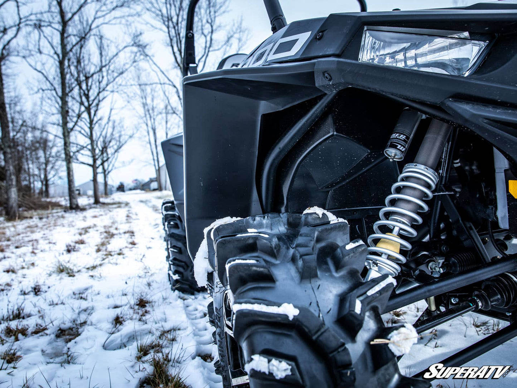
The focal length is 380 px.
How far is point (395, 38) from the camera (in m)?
1.066
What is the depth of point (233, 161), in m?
1.399
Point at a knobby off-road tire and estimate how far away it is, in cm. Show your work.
Location: (177, 250)
Edge pixels: (167, 199), (186, 292)
Apparent size = sqrt((186 - 167)**2 + (292 - 199)**2) = 95 px
Physical size ~ 68.0 cm
Distance from the camera = focal length * physical size / apparent size = 380 * 68.0 / 95 = 272.0 cm
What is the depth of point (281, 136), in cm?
136.2
